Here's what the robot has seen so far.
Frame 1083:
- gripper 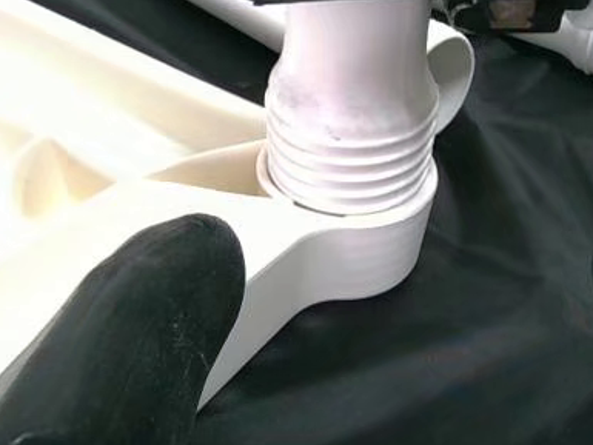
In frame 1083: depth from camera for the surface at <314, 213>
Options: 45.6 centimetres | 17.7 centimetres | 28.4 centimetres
17.7 centimetres
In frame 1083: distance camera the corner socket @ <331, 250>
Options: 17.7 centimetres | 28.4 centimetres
17.7 centimetres
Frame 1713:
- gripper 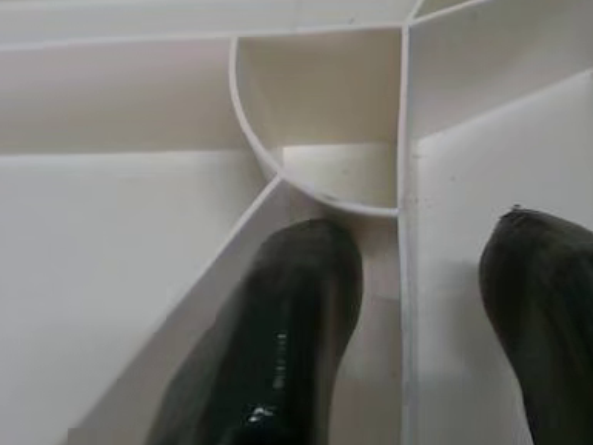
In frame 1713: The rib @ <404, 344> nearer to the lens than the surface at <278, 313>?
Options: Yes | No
No
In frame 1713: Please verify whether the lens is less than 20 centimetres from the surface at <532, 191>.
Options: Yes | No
Yes
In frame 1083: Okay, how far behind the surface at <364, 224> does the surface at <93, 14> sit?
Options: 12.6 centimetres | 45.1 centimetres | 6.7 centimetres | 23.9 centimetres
12.6 centimetres
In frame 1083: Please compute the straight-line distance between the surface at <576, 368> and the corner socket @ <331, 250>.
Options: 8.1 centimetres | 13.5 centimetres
8.1 centimetres
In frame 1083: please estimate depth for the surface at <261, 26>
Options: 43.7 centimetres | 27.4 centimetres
27.4 centimetres
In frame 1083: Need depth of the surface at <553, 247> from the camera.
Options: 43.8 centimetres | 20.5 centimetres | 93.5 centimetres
20.5 centimetres
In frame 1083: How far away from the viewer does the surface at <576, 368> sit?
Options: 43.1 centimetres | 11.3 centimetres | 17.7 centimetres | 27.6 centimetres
17.7 centimetres
